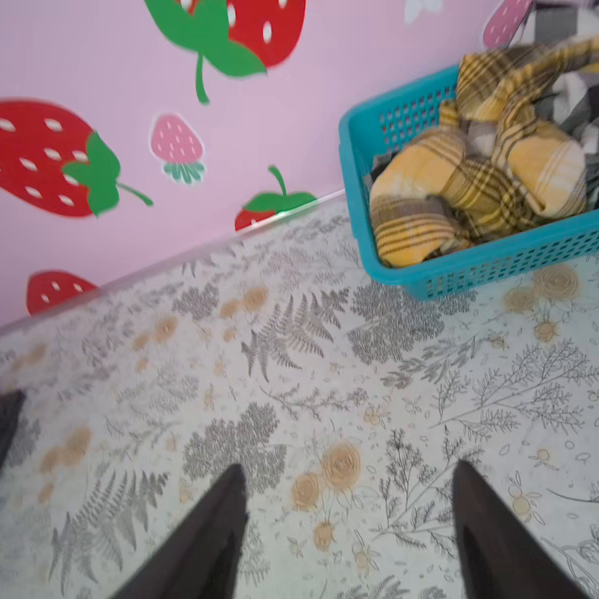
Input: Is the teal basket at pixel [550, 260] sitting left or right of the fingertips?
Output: Right
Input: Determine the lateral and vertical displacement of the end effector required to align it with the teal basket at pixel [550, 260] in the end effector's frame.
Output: Right: 20.8 cm, then down: 3.9 cm
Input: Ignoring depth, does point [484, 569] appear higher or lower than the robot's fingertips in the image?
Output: Lower
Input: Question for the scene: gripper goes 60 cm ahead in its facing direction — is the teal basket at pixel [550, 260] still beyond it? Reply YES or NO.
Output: NO
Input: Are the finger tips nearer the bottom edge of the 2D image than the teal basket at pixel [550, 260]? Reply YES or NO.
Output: YES
